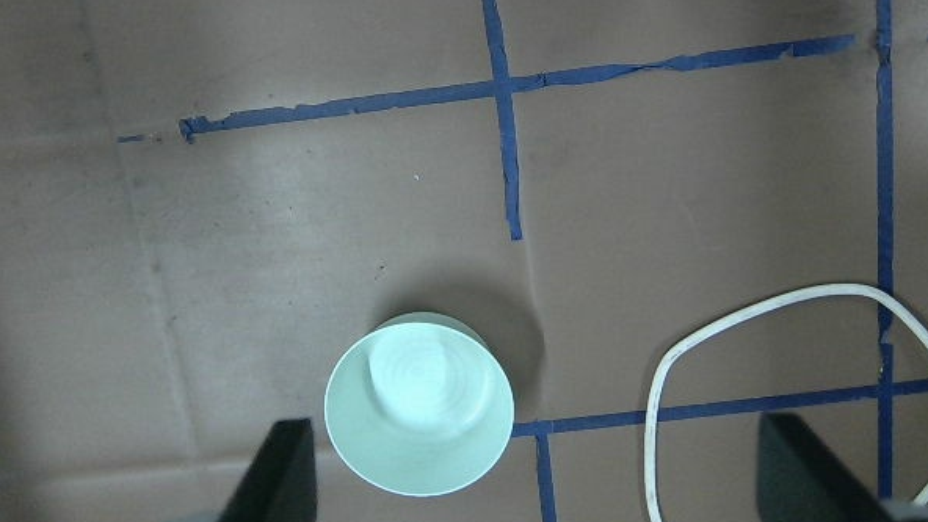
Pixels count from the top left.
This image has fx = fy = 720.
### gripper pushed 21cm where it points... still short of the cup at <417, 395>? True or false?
true

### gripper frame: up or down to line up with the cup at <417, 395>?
down

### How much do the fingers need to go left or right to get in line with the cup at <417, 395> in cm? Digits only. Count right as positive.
-5.5

